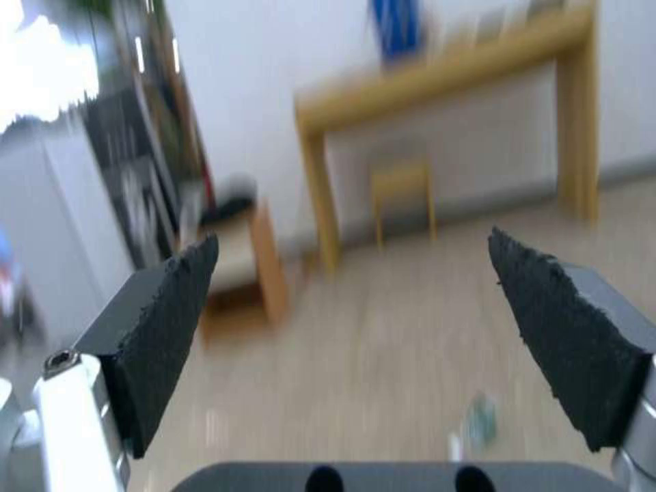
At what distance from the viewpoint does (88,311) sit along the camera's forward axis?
2.000 m

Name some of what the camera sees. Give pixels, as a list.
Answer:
- bottle (478, 425)
